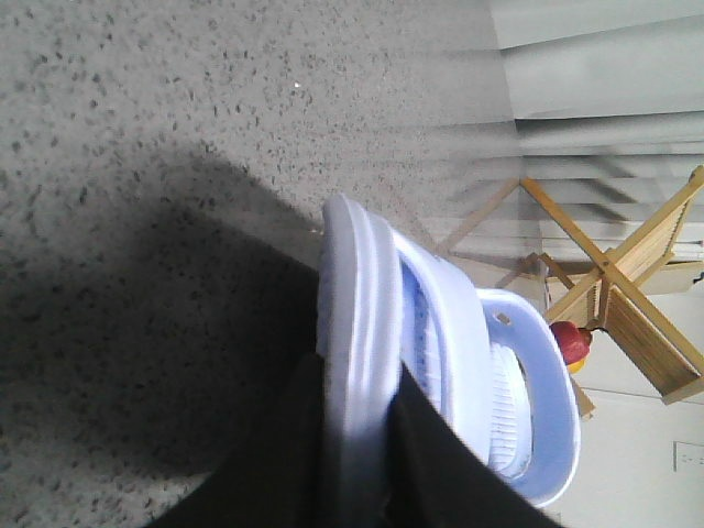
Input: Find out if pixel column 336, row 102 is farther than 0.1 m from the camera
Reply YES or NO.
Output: YES
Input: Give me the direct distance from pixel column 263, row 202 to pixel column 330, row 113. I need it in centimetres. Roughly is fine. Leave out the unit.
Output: 7
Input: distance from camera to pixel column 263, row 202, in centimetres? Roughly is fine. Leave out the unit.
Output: 20
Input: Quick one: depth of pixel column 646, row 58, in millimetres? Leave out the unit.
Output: 669
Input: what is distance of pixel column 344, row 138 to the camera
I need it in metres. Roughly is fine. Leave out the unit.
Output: 0.27
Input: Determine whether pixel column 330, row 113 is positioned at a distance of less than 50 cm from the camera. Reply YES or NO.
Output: YES
